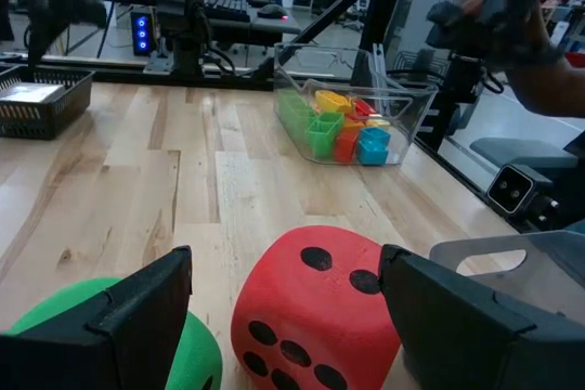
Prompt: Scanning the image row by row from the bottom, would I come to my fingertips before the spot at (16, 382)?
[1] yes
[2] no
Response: 2

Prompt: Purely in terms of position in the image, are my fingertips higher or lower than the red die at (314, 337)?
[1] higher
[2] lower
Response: 1

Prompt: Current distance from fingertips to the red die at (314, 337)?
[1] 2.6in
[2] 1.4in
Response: 1

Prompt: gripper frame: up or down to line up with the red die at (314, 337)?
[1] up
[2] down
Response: 2

